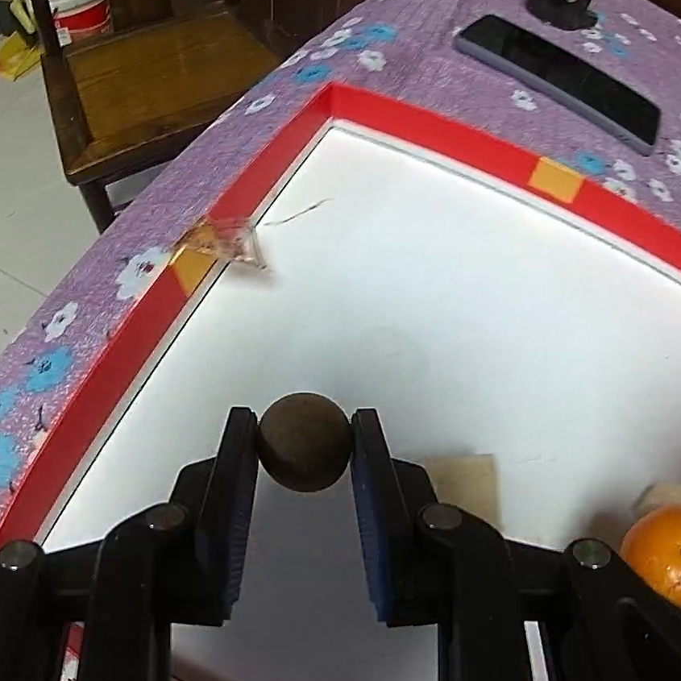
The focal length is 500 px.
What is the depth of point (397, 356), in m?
0.18
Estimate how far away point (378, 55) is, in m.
0.29
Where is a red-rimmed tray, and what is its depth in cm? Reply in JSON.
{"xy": [479, 161], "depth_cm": 23.2}
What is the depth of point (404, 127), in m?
0.24
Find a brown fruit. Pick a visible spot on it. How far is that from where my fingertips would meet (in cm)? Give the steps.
Where the fingertips would meet: pixel (302, 423), depth ≈ 13.1 cm
Brown fruit: pixel (305, 453), depth ≈ 10.8 cm
Forward = object depth - fingertip depth = 10.8 - 13.1 = -2.3 cm
Right of the fingertips ≈ 0.1 cm
Down from the fingertips ≈ 0.1 cm
Distance = √(forward² + right² + down²) = √((-2.3)² + 0.1² + 0.1²) = 2.3 cm
